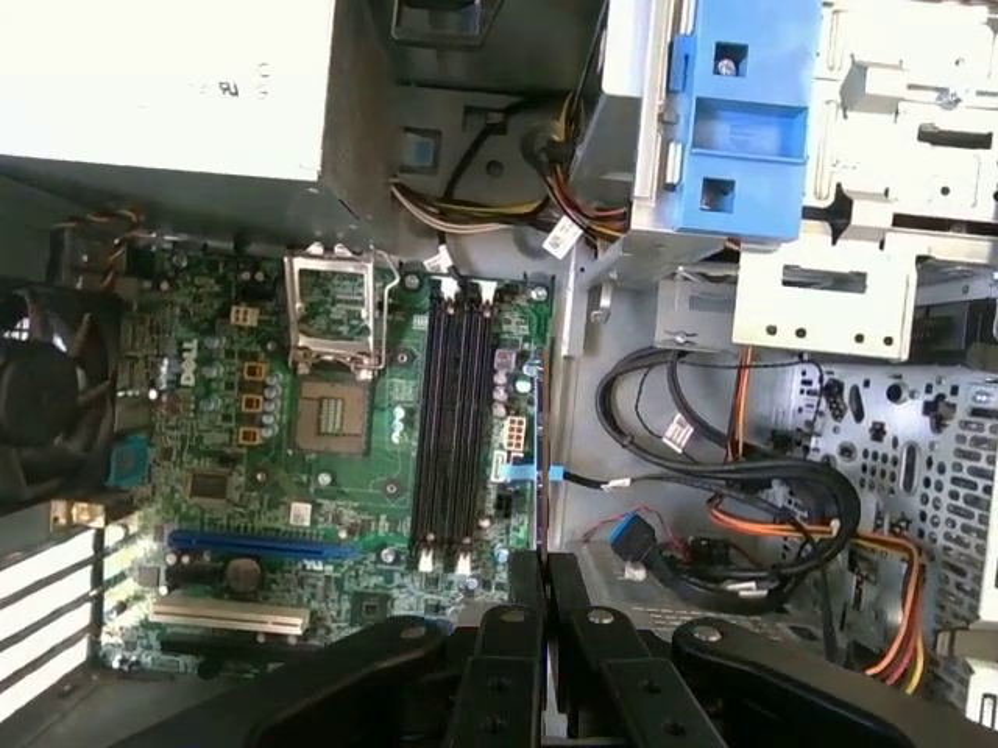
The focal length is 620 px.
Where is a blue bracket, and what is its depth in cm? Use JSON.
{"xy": [743, 69], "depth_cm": 19.6}
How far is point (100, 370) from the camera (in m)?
0.290
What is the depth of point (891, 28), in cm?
20.3
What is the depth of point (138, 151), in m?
0.205
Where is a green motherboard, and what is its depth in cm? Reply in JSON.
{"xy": [268, 455], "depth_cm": 35.2}
